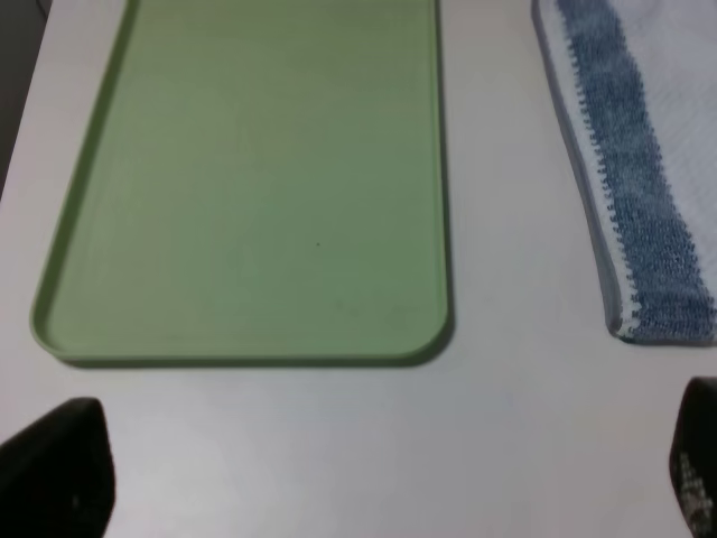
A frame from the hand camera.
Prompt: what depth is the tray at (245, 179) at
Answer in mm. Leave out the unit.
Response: 479

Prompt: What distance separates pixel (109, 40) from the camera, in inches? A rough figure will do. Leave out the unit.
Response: 22

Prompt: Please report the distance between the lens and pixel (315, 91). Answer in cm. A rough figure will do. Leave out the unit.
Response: 52

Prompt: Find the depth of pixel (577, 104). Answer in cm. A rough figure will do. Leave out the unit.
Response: 50

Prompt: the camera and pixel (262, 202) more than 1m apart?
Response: Nope.

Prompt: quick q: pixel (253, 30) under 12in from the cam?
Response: Nope.

